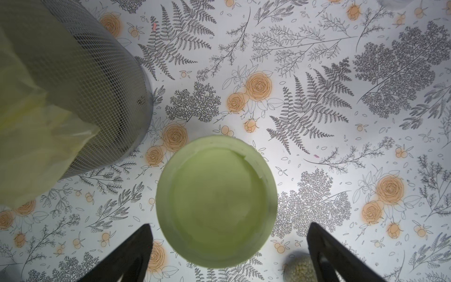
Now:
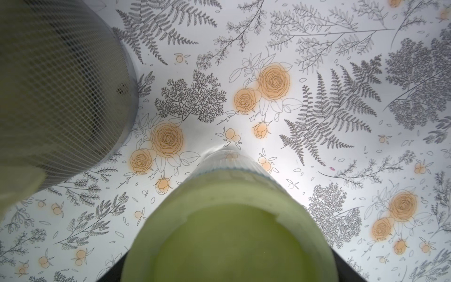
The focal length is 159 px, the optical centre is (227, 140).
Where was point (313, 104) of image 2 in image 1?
[294, 102]
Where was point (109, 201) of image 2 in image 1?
[129, 190]
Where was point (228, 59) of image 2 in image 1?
[221, 72]
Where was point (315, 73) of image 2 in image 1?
[292, 77]
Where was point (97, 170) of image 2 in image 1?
[120, 164]
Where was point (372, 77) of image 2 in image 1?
[343, 76]
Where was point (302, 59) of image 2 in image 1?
[280, 66]
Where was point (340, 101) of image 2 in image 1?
[317, 98]
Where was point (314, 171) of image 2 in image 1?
[300, 159]
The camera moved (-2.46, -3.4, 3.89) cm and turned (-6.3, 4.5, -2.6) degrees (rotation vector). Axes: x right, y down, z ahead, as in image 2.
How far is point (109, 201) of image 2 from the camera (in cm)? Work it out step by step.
Match in image 1: (129, 190)
Lens distortion: small
Corrected for the turn = (129, 190) rotated by (6.3, -4.5, 2.6) degrees = (112, 169)
Disparity in y = 169 - 201 = -32 px
Pixels from centre = 169 - 140 = 29 px
Depth = (focal length · move down - pixels from centre · move ahead) / disparity = (159 · (-3.4) - 29 · 3.89) / (-32) = (-540.6 - 112.81) / (-32) = -653.41 / (-32) = 20.4 cm
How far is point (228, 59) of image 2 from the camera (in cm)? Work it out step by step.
Match in image 1: (221, 72)
Lens distortion: small, but non-square pixels can throw off triangulation
Depth by eye ≈ 19.1 cm
